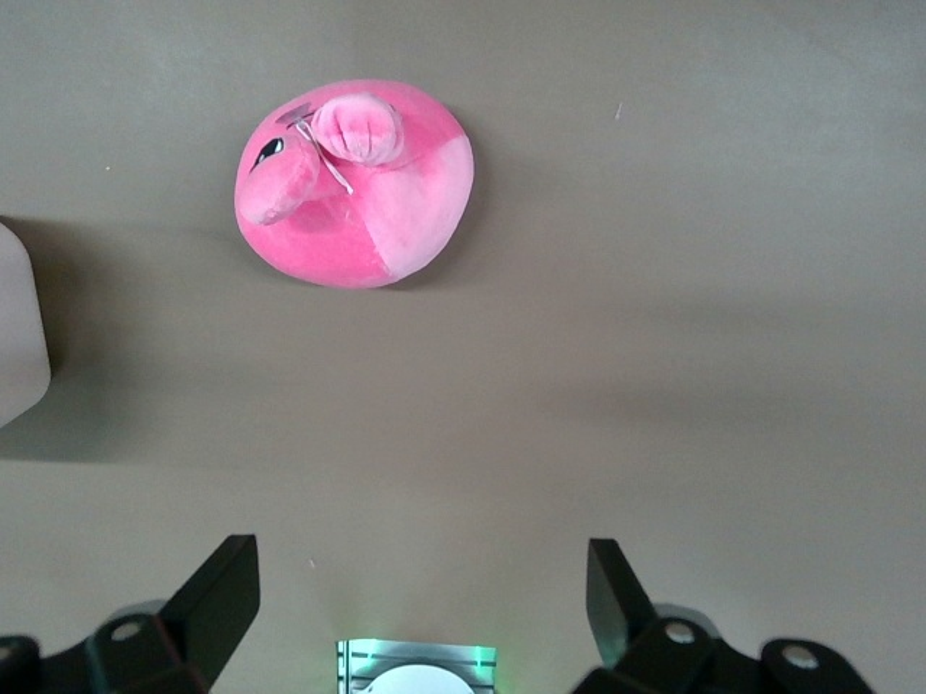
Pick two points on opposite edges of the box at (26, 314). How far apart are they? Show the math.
Physical span ≈ 15.5 cm
Opposite edges: (26, 247), (26, 411)
Span in the image = 411 − 247 = 164 px
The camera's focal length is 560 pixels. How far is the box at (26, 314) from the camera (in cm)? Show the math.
Depth = focal length × physical span ÷ span in the image = 560 × 15.5 ÷ 164 = 52.9 cm
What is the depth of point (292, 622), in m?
0.67
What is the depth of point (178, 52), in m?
0.47
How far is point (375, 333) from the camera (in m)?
0.55
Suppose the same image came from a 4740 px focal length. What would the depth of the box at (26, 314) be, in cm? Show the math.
Depth = focal length × physical span ÷ span in the image = 4740 × 15.5 ÷ 164 = 448.0 cm
